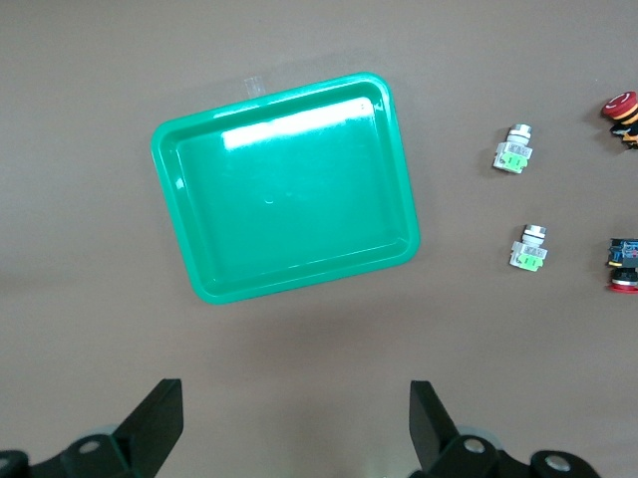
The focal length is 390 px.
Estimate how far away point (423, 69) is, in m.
0.526
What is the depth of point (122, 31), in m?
0.517
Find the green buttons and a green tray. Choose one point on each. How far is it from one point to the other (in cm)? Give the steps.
Green buttons: at (513, 149), depth ≈ 52.0 cm
Green tray: at (289, 184), depth ≈ 55.0 cm
Difference in the image plane ≈ 30.9 cm
Depth difference = 55.0 - 52.0 = 3.0 cm
Distance = sqrt(difference in the image plane^2 + depth difference^2) = sqrt(30.9^2 + 3.0^2) = 31.0 cm
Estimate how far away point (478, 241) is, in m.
0.568
